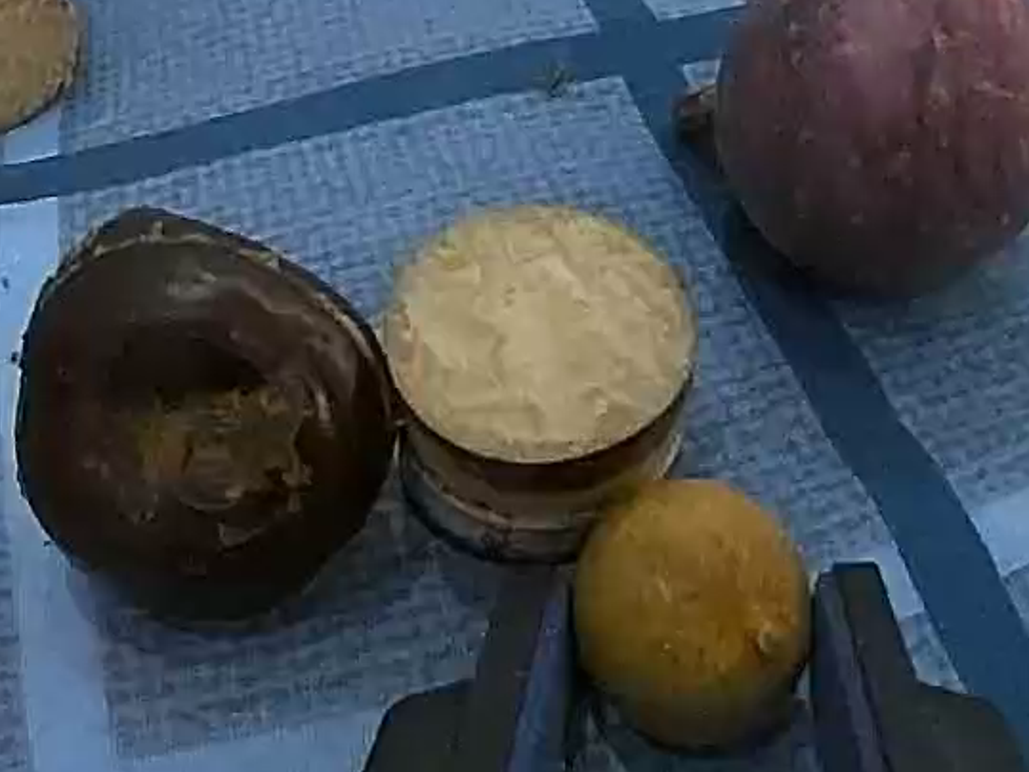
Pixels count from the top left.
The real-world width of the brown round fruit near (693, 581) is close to 2.3 cm.
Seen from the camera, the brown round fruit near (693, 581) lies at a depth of 11.0 cm.
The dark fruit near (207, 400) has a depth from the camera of 11.3 cm.
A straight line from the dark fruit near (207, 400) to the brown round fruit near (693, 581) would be 5.2 cm long.
